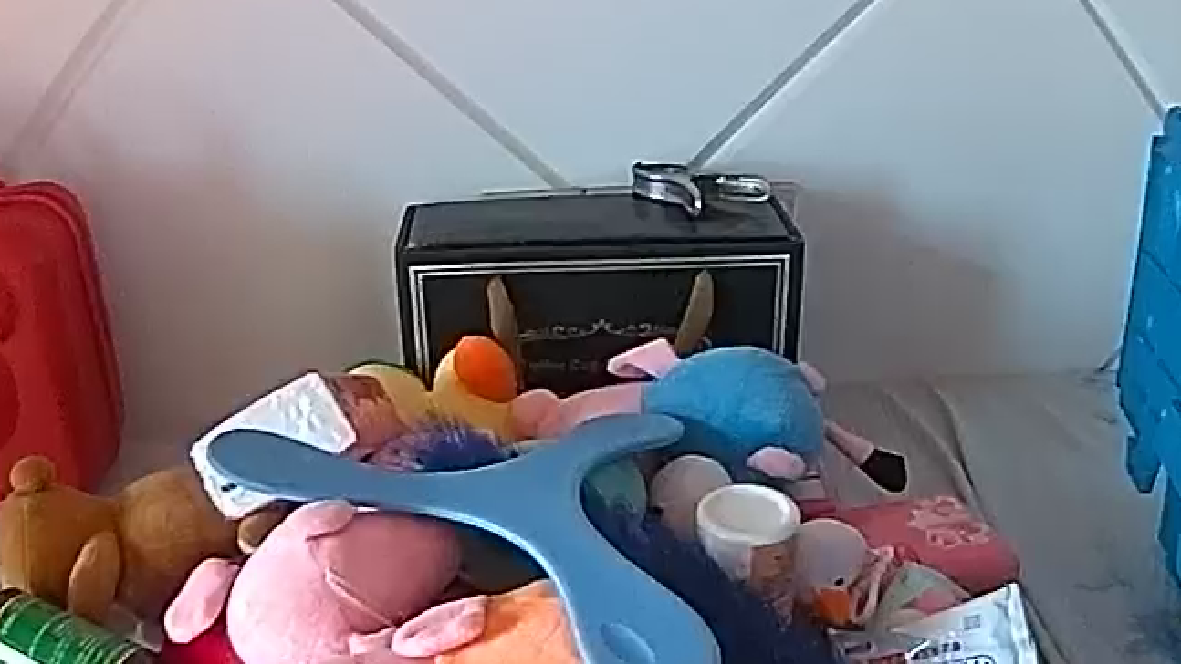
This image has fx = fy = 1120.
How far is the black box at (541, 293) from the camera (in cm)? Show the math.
Real size ≈ 26.9 cm
Edges: (398, 300), (799, 281)
Apparent size = √((799 − 398)² + (300 − 281)²) = 401 px
Depth = focal length × real size / apparent size = 1120 × 26.9 / 401 = 75.1 cm
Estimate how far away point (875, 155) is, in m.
0.853
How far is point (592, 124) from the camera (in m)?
0.813
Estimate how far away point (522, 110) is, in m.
0.801
